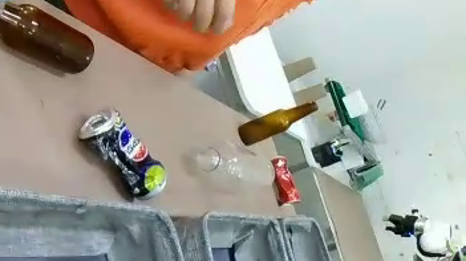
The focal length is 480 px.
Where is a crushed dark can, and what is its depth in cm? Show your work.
Location: (106, 134)
Edge pixels: (91, 117), (159, 192)
Apparent size = sqrt((159 - 91)^2 + (192 - 117)^2) = 101 px
True size ≈ 13.0 cm
Depth = focal length * true size / apparent size = 480 * 13.0 / 101 = 61.8 cm
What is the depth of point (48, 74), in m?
0.568
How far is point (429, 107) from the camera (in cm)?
391.9
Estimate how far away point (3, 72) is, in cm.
49.4
